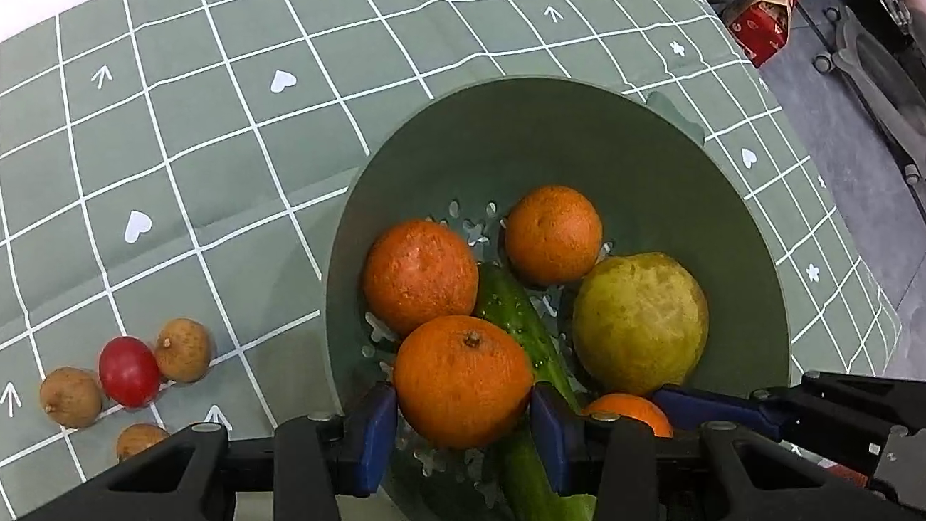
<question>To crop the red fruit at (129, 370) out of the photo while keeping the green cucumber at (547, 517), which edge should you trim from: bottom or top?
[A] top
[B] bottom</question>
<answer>A</answer>
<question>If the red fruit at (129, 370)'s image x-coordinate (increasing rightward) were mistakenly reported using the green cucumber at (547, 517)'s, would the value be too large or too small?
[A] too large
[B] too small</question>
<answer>A</answer>
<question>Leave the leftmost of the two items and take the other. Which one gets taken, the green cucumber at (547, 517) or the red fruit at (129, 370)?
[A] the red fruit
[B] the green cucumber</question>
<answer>B</answer>
